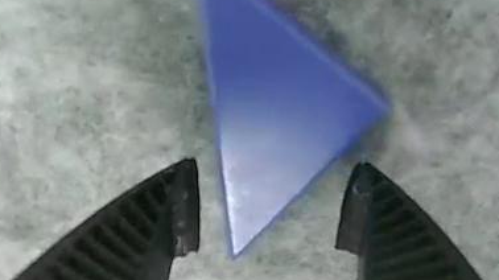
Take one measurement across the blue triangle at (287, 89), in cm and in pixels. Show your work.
Real size ≈ 2.9 cm
Edges: (212, 100), (363, 79)
Size in pixels = sqrt((363 - 212)^2 + (100 - 79)^2) = 152 px
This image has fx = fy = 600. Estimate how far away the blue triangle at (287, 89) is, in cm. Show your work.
Depth = focal length * real size / size in pixels = 600 * 2.9 / 152 = 11.4 cm
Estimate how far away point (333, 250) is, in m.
0.14
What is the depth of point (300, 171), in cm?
11.9
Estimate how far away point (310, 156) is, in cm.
11.8
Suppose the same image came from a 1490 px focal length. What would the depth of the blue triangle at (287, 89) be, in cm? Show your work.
Depth = focal length * real size / size in pixels = 1490 * 2.9 / 152 = 28.4 cm
